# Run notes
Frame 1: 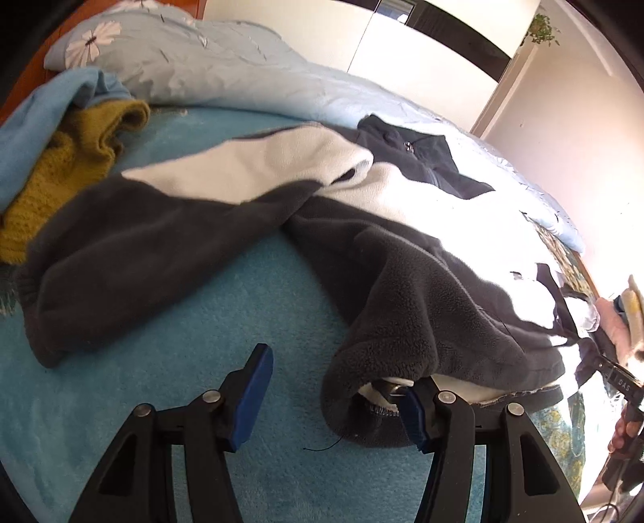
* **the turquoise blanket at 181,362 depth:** 4.2 inches
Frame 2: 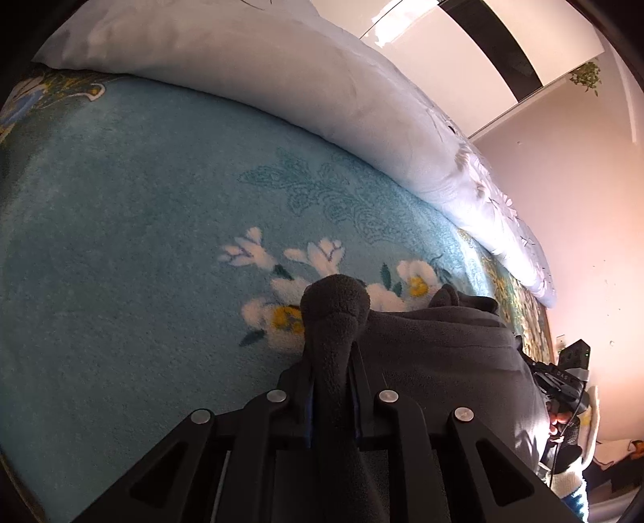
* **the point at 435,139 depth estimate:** 11.9 inches
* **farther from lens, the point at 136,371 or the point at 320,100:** The point at 320,100
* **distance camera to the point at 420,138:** 9.8 inches
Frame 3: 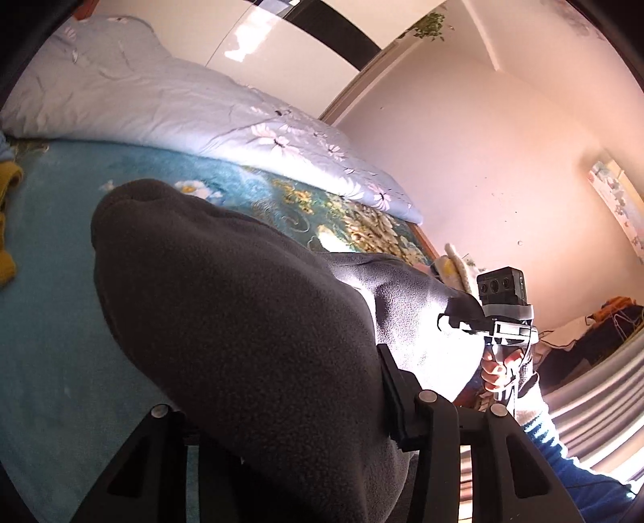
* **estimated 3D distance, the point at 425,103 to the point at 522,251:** 77.7 inches
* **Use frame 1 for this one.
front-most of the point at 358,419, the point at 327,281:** The point at 358,419
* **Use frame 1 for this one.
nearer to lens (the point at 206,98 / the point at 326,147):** The point at 326,147
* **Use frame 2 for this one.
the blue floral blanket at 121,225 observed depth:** 3.8 inches
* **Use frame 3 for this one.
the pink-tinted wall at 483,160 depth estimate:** 69.8 inches
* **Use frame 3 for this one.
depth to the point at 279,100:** 46.4 inches
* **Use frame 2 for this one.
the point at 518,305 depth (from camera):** 18.1 inches
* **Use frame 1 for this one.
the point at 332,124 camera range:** 15.0 inches
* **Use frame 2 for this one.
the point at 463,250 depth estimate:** 12.9 inches
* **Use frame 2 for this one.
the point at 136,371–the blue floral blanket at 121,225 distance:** 3.0 inches
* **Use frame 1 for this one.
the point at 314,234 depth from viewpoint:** 6.6 inches
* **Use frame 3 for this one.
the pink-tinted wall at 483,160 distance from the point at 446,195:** 21.0 inches
